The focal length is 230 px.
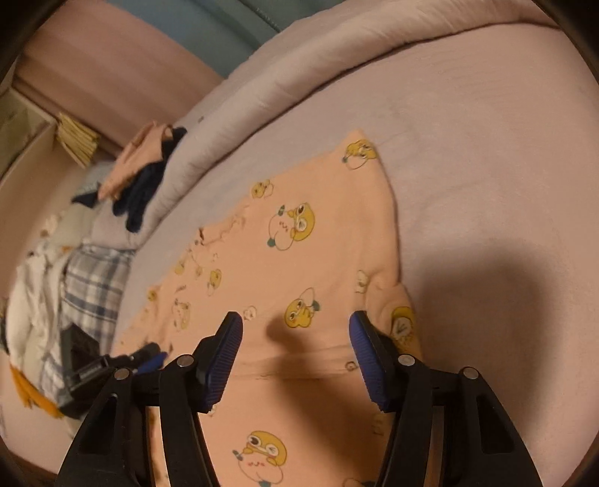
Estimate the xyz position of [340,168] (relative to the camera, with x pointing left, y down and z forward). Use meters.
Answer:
(-0.023, -0.051, 0.123)

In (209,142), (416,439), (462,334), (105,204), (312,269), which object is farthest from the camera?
(105,204)

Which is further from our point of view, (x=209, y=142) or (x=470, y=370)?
(x=209, y=142)

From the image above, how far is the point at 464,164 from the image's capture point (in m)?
0.079

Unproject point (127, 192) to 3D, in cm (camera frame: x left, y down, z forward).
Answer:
(36.3, -13.9, 37.0)

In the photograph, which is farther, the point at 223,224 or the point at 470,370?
the point at 223,224

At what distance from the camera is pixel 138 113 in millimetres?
622

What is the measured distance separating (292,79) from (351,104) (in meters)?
0.090

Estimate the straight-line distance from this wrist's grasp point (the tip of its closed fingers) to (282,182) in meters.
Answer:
0.094

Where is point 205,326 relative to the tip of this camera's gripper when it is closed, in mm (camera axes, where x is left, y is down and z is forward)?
(69, 13, 22)

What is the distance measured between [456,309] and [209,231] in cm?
20.0

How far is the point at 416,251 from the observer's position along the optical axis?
8.2 centimetres

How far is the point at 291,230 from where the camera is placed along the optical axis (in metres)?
0.130

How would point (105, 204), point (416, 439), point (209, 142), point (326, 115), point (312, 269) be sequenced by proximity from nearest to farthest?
1. point (416, 439)
2. point (312, 269)
3. point (326, 115)
4. point (209, 142)
5. point (105, 204)

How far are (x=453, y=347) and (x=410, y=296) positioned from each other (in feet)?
0.085

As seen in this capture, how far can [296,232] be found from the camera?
127 millimetres

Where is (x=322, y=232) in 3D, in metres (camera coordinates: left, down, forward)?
(-0.012, -0.013, 0.116)

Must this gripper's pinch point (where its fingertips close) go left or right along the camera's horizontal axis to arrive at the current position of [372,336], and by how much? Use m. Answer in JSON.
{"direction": "right", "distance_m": 0.024}

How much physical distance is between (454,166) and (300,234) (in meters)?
0.088

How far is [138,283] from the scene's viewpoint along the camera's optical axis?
36.4cm

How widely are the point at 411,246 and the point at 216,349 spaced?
0.277 ft

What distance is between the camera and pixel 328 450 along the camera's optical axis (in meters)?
0.066

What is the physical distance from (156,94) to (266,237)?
3.029 feet

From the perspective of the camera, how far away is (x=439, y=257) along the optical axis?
0.075 metres

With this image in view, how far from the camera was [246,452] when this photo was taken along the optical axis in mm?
83

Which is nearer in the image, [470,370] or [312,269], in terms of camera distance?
[470,370]

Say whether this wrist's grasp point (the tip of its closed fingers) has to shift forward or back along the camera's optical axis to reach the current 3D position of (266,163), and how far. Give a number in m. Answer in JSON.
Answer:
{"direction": "forward", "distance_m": 0.063}
